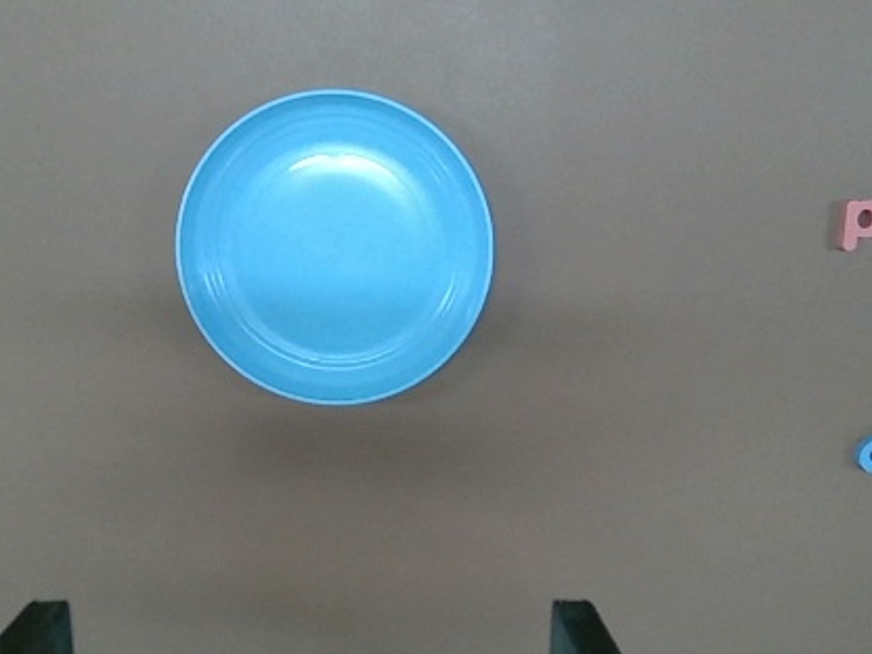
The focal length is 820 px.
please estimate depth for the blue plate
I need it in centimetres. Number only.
52
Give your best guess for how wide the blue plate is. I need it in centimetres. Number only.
20
